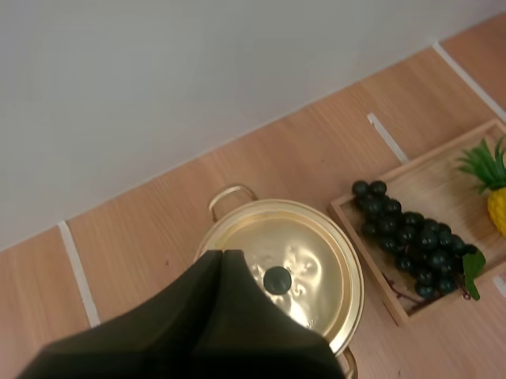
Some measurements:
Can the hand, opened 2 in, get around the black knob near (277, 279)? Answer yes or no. yes
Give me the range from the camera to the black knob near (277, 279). 298 mm
